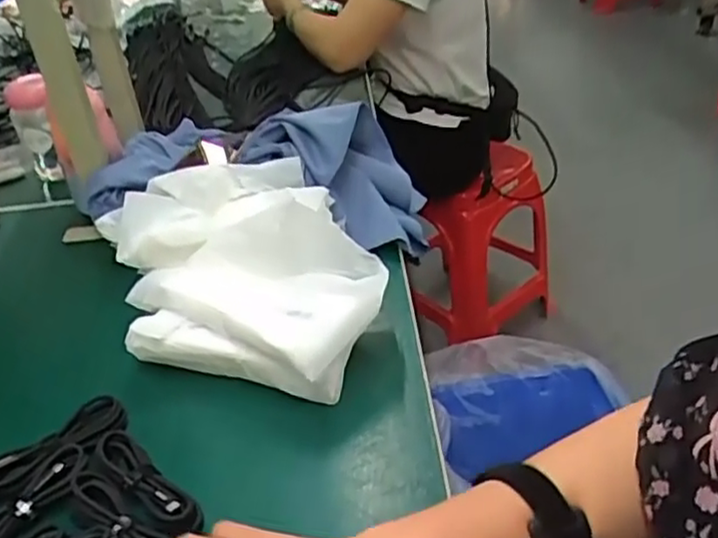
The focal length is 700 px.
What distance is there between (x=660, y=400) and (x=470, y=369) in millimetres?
921

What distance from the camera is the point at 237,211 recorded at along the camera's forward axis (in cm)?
67.8

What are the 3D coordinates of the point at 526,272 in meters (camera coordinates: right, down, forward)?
(0.413, 0.010, 1.717)

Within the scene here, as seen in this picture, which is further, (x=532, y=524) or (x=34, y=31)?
(x=34, y=31)

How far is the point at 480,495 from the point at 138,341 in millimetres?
341

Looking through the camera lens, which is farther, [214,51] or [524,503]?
[214,51]

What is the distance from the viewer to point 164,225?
2.147 feet

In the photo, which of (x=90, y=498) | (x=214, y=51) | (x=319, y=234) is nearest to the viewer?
(x=90, y=498)

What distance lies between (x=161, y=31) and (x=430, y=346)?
847 millimetres

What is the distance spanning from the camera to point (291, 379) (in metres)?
0.56

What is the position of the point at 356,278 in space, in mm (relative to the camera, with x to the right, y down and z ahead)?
(-2, 8, 595)

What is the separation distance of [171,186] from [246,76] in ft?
1.59

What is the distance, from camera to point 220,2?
4.982ft

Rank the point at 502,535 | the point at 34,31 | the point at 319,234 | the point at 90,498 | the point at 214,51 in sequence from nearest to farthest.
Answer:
the point at 502,535
the point at 90,498
the point at 319,234
the point at 34,31
the point at 214,51

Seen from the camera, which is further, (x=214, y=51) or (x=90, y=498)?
(x=214, y=51)

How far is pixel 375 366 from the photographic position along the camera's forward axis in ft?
1.98

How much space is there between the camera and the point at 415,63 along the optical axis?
117.7 centimetres

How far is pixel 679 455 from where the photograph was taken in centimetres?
36.0

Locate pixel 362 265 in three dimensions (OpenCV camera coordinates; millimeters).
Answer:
(3, -3, 602)

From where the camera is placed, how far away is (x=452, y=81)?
1.21m

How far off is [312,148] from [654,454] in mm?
473

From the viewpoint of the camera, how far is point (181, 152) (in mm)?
804

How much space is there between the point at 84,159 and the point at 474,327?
112.6cm
